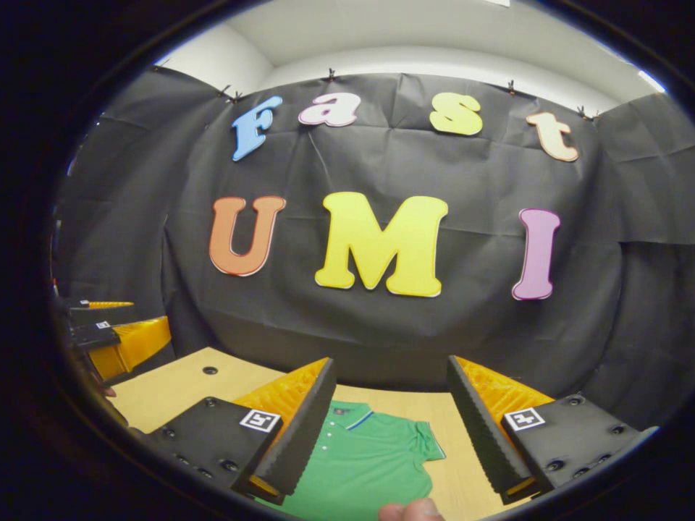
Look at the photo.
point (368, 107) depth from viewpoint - 695 millimeters
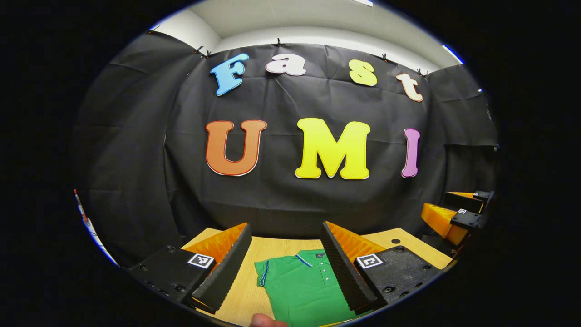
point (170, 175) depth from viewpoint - 556 millimeters
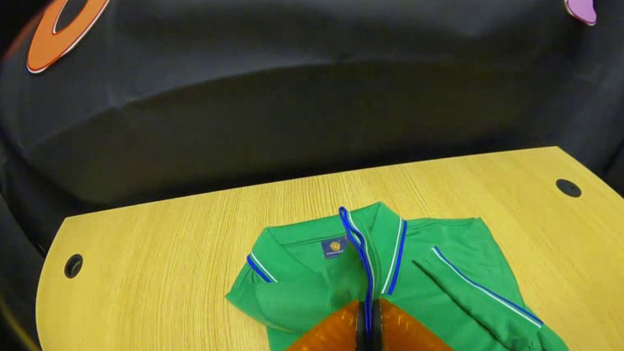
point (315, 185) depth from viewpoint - 351 millimeters
